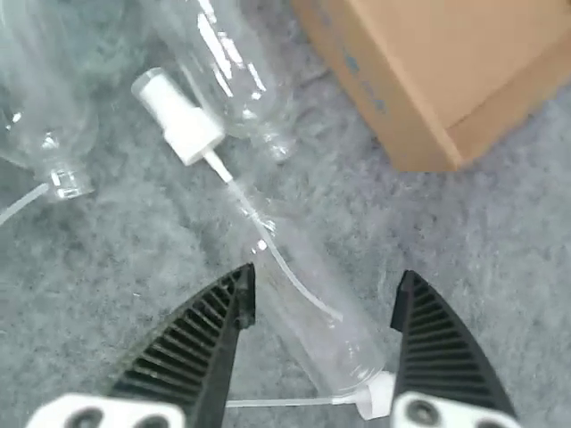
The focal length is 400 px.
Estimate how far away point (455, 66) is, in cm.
23.7
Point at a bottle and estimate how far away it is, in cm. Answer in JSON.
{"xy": [238, 85], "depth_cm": 20.9}
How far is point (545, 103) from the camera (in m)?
0.26
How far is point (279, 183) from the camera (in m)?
0.21
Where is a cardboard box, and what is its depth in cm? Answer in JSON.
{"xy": [441, 75], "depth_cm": 23.5}
